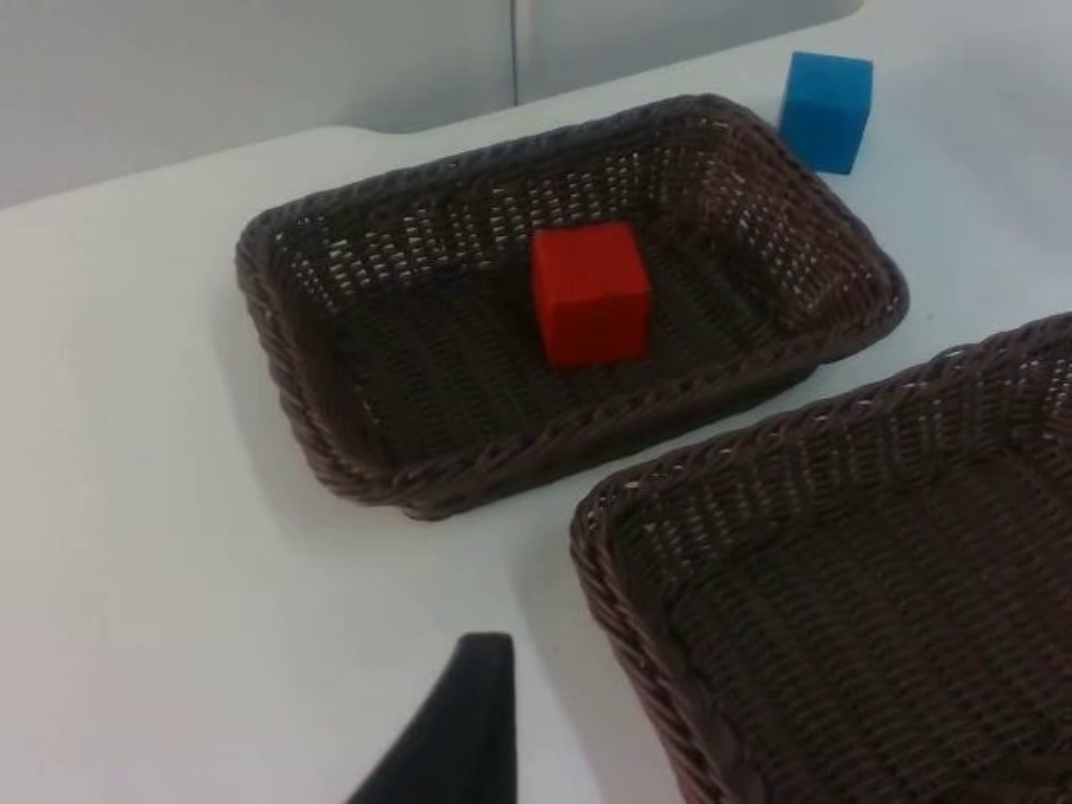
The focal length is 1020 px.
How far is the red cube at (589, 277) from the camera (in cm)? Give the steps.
Physical size: about 6.7 cm
Edge pixels: (583, 227), (601, 361)
Size in the image = sqrt((601 - 583)^2 + (361 - 227)^2) = 135 px
Distance from the camera = focal length * physical size / size in the image = 1020 * 6.7 / 135 = 50.6 cm
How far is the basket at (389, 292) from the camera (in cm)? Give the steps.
Physical size: about 29.2 cm
Edge pixels: (280, 389), (837, 203)
Size in the image = sqrt((837 - 280)^2 + (389 - 203)^2) = 587 px
Distance from the camera = focal length * physical size / size in the image = 1020 * 29.2 / 587 = 50.7 cm
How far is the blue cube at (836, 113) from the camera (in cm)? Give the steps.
Physical size: about 4.9 cm
Edge pixels: (784, 103), (866, 120)
Size in the image = sqrt((866 - 784)^2 + (120 - 103)^2) = 84 px
Distance from the camera = focal length * physical size / size in the image = 1020 * 4.9 / 84 = 59.5 cm
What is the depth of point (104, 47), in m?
0.575
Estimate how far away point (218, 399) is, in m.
0.534
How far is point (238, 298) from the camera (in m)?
0.577
